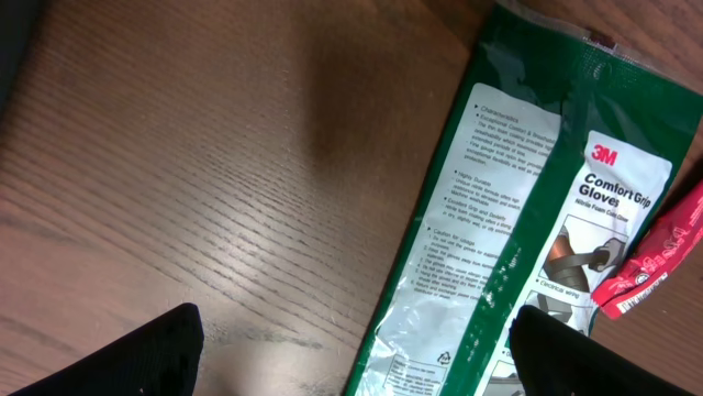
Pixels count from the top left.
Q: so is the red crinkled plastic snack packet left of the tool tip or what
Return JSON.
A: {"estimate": false}
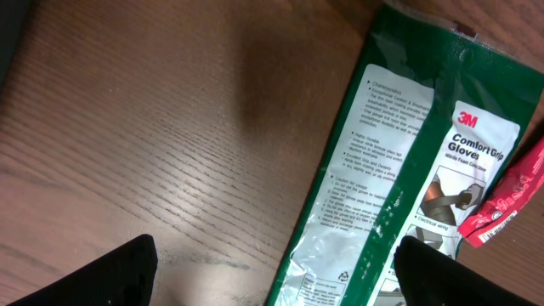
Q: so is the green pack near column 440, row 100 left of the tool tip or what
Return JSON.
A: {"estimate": false}
